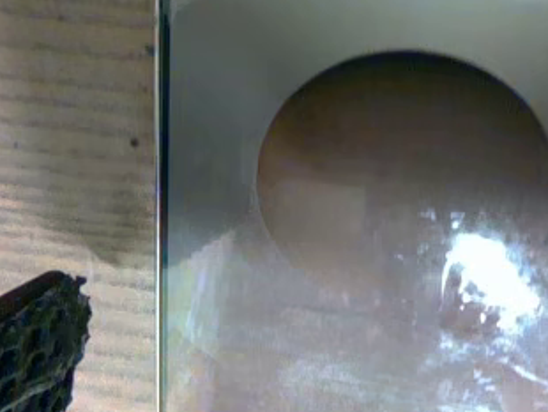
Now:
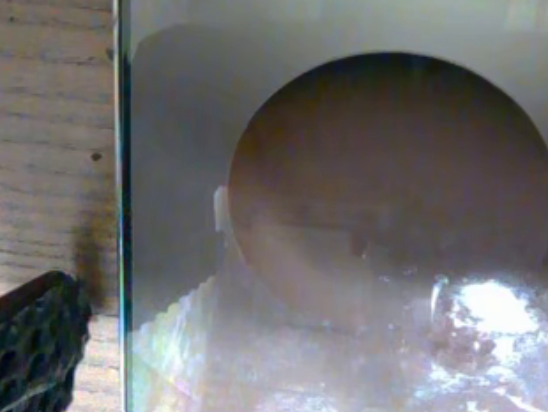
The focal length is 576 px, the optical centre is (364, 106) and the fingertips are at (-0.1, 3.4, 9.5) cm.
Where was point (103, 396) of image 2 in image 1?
[137, 362]
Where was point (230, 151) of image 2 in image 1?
[258, 138]
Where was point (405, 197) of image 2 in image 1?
[418, 181]
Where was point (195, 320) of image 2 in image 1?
[223, 293]
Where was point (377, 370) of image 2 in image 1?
[390, 339]
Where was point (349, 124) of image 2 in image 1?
[367, 115]
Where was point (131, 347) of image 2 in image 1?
[166, 317]
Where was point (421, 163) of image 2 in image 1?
[434, 151]
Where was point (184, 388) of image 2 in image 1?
[213, 354]
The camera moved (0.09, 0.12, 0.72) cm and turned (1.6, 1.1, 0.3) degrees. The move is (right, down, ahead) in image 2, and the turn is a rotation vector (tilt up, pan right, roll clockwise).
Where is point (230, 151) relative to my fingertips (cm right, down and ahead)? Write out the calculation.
Match in image 1: (258, 138)
Lens distortion: small
Corrected for the turn = (258, 138) rotated by (-1.6, -1.1, -0.3) degrees = (247, 155)
Parallax in x = 247 − 230 = 17 px
Pixels from centre = 247 − 364 = -117 px
Depth = (focal length × move right − pixels from centre × move ahead) ÷ parallax = (576 × 0.09 − (-117) × 0.72) ÷ 17 = (51.84 − (-84.24)) ÷ 17 = 136.08 ÷ 17 = 8.0 cm
Right of the camera = (x − centre x) × depth ÷ focal length = (230 − 364) × 8.0 ÷ 576 = -1.9 cm
Down from the camera = (y − centre y) × depth ÷ focal length = (151 − 106) × 8.0 ÷ 576 = 0.6 cm
From the fingertips = (right, down, depth) − fingertips = (-1.9, 0.6, 8.0) − (-0.1, 3.4, 9.5) = (-1.8, -2.8, -1.5) cm
Between the fingers? no
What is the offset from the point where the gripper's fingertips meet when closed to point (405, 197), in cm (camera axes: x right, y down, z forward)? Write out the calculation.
Match in image 1: (418, 181)
Lens distortion: small
Corrected for the turn = (418, 181) rotated by (-1.6, -1.1, -0.3) degrees = (407, 197)
Parallax in x = 407 − 405 = 2 px, too small to triangulate
Depth ≈ 8.4 cm
Right of the camera = (x − centre x) × depth ÷ focal length = (405 − 364) × 8.4 ÷ 576 = 0.6 cm
Down from the camera = (y − centre y) × depth ÷ focal length = (197 − 106) × 8.4 ÷ 576 = 1.3 cm
From the fingertips = (right, down, depth) − fingertips = (0.6, 1.3, 8.4) − (-0.1, 3.4, 9.5) = (0.7, -2.1, -1.1) cm
Between the fingers? no
